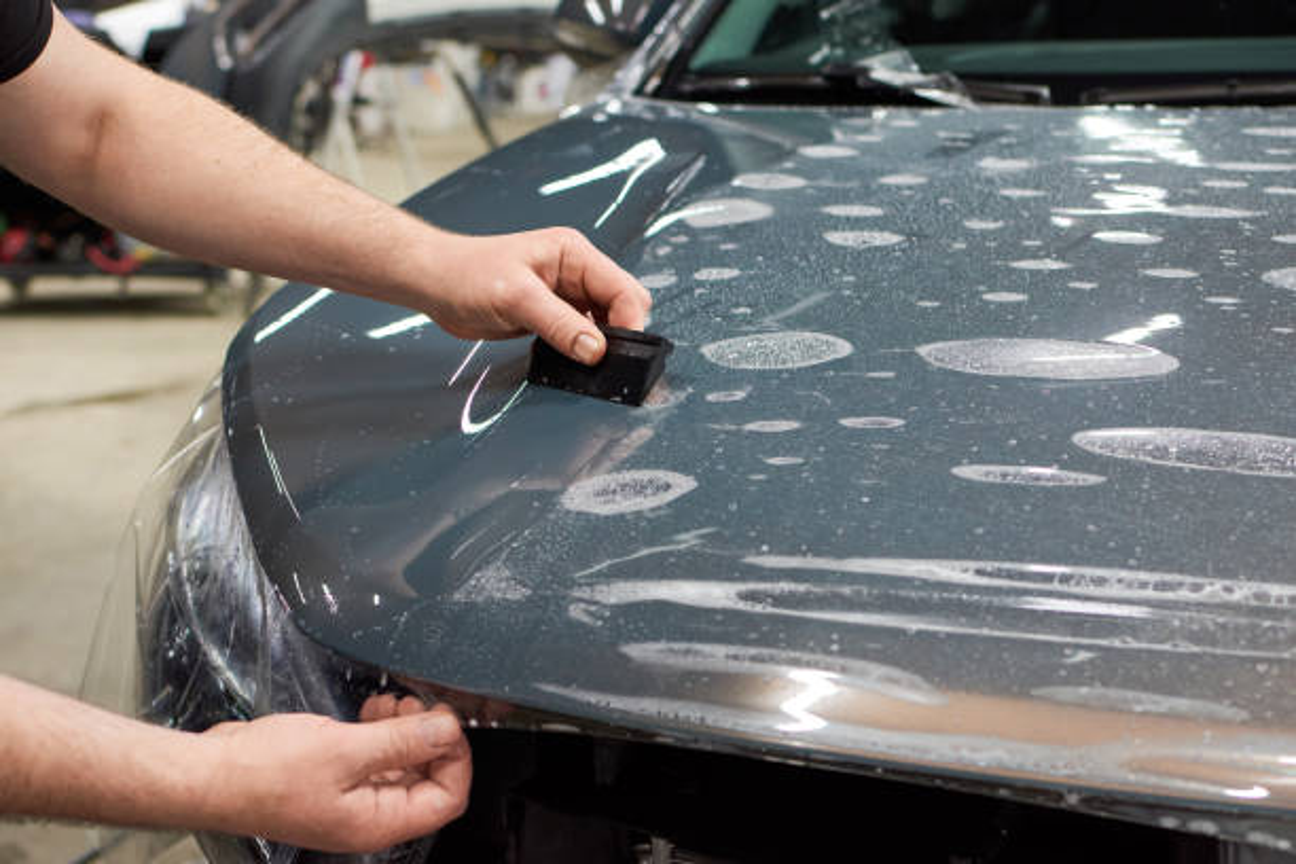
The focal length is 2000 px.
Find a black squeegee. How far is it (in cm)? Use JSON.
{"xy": [610, 371], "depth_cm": 125.3}
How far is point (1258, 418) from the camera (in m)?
1.116
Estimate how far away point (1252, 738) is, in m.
0.949
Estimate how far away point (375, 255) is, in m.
1.402
